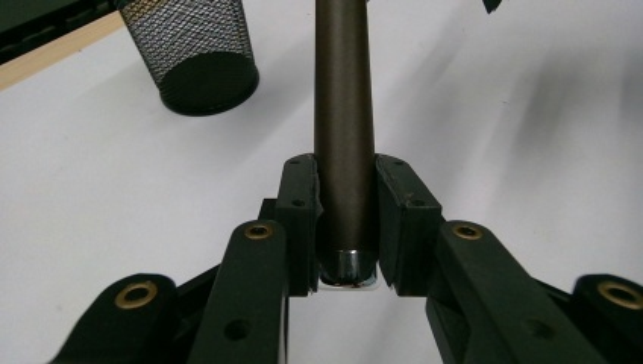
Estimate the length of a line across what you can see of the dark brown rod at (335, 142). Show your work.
Actual size ~ 1.7 cm
Edge pixels: (314, 143), (373, 141)
Size in pixels = sqrt((373 - 314)**2 + (143 - 141)**2) = 59 px
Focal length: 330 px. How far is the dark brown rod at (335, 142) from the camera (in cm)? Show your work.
Distance from the camera = focal length * actual size / size in pixels = 330 * 1.7 / 59 = 9.5 cm
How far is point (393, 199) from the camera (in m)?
0.073
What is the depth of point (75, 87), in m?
0.289
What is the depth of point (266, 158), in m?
0.225
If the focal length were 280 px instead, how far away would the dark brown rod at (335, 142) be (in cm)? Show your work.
Distance from the camera = focal length * actual size / size in pixels = 280 * 1.7 / 59 = 8.1 cm
